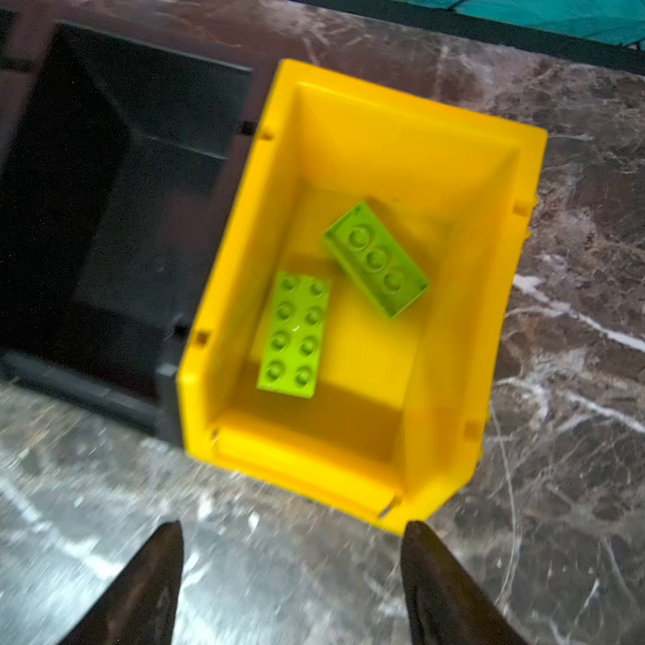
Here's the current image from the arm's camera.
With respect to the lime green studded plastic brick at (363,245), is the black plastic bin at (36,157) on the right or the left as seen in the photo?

left

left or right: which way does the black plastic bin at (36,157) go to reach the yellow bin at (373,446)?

right

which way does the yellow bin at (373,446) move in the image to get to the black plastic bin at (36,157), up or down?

up

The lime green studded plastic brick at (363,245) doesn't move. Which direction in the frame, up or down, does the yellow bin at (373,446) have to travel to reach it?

up

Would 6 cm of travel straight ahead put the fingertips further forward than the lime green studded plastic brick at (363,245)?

no

